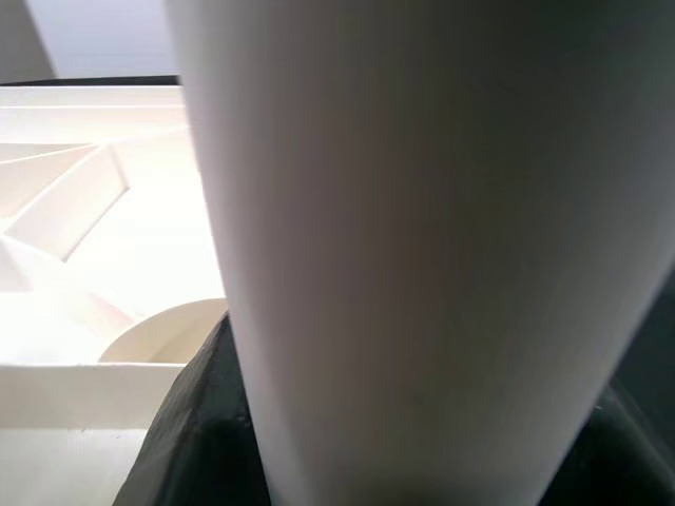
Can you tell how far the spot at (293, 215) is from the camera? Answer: 4.9 centimetres
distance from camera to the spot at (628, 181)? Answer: 4.6 centimetres
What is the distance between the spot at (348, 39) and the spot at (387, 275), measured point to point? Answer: 2.5 centimetres
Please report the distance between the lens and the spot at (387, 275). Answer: 4.9 centimetres
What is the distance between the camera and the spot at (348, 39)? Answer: 4.0 centimetres
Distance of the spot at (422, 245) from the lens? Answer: 4.7 centimetres
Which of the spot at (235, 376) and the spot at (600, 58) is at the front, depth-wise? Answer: the spot at (600, 58)
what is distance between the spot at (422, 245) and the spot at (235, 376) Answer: 3.6 centimetres
